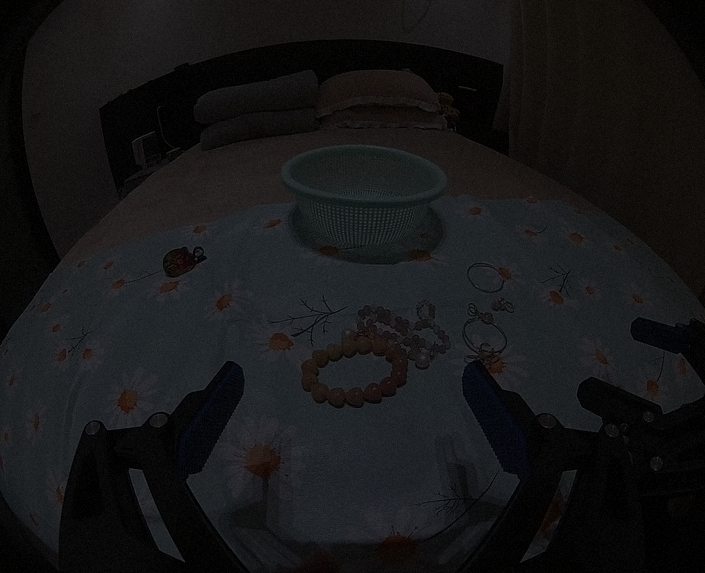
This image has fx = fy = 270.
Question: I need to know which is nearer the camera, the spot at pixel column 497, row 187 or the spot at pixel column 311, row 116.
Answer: The spot at pixel column 497, row 187

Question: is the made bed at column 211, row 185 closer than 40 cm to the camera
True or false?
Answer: False

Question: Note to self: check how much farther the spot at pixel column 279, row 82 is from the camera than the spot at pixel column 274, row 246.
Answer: 70.0 cm

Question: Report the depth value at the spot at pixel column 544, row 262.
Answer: 28.8 cm

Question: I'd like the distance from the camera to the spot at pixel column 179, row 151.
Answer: 123.0 cm

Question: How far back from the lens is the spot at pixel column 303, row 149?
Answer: 76.3 cm

